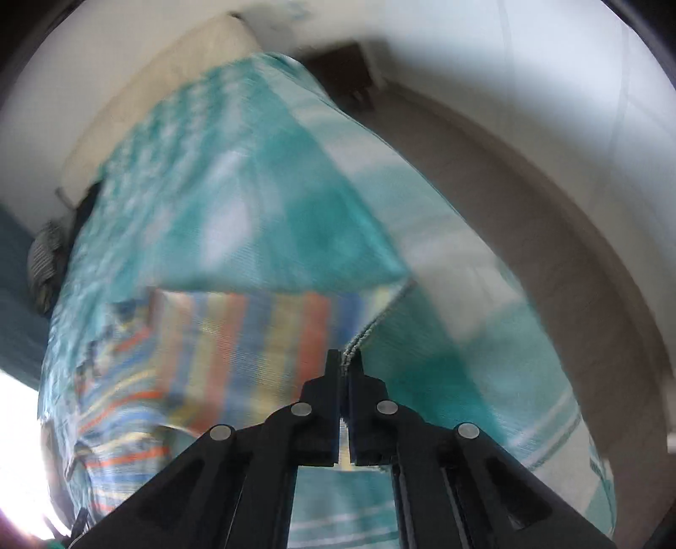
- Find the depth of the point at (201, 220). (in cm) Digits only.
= 30
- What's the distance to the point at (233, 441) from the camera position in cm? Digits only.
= 6
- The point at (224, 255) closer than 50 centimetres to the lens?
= yes
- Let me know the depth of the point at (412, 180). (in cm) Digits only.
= 21
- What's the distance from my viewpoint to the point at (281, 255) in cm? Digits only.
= 21
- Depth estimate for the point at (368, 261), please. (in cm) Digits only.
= 18
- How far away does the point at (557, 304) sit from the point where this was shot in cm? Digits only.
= 56
